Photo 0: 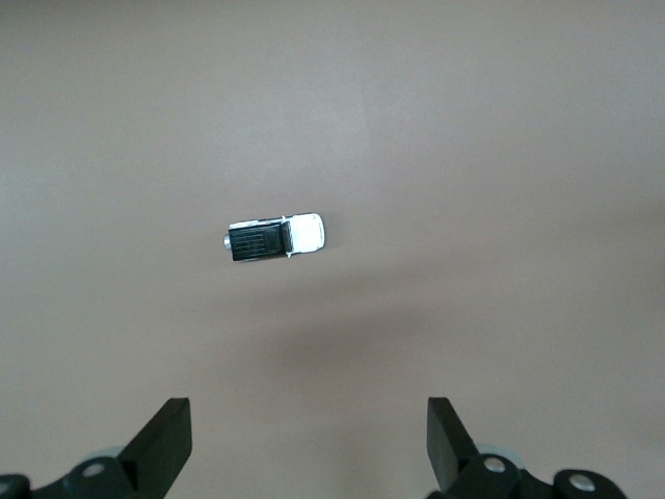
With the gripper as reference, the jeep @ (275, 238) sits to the left.
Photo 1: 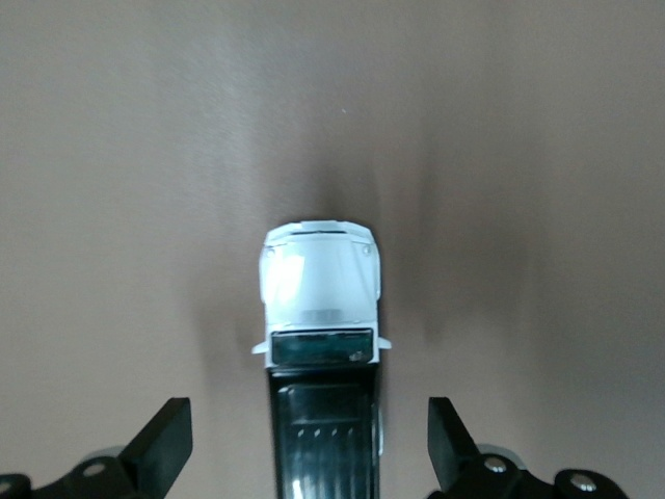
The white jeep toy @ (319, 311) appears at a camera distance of 16.3 cm.
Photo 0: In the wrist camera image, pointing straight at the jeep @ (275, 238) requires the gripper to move up.
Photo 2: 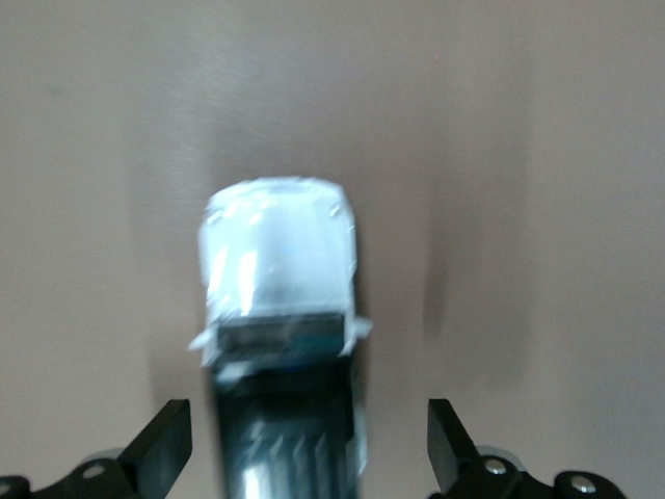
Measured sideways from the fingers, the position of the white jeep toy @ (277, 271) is 1.1 cm to the left.
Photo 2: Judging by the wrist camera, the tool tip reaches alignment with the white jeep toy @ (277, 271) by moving up.
